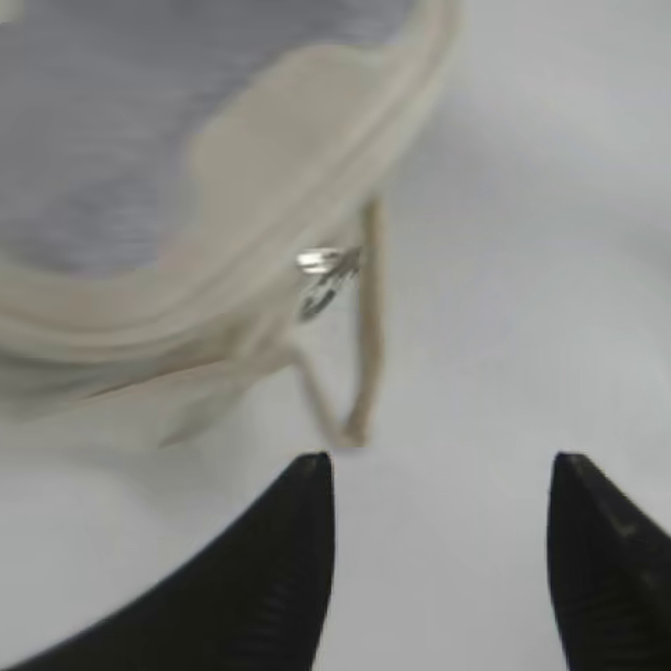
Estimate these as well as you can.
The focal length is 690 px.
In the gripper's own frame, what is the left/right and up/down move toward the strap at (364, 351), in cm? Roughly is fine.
3 left and 5 down
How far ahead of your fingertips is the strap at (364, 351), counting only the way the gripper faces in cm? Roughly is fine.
17
